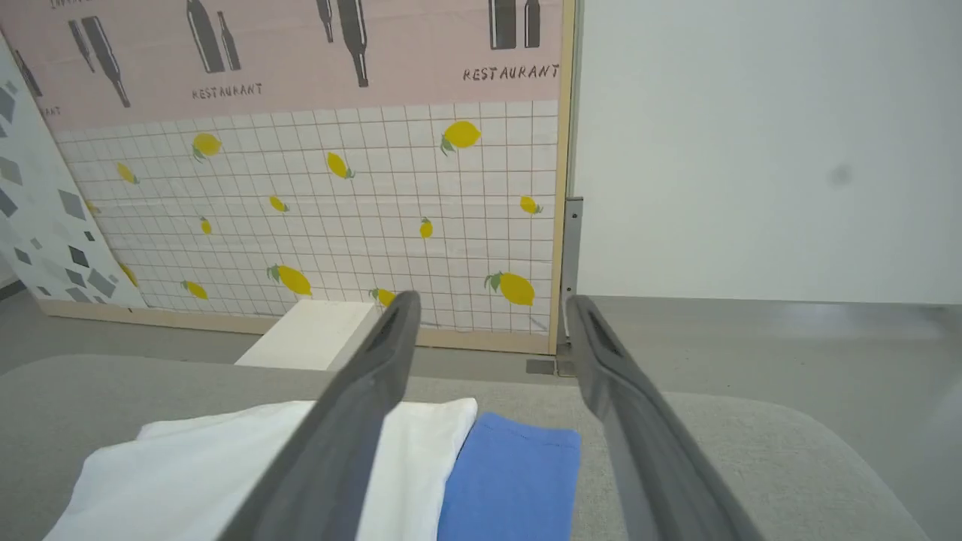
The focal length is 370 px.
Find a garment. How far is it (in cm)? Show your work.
Location: (509, 494)
Endpoints: (450, 475), (574, 490)
Apparent size = sqrt((574 - 450)^2 + (490 - 475)^2) = 125 px
Real size ≈ 10.5 cm
Depth = focal length * real size / apparent size = 370 * 10.5 / 125 = 31.1 cm
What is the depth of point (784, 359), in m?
0.881
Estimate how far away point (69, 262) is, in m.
1.091
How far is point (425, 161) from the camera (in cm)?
76.4
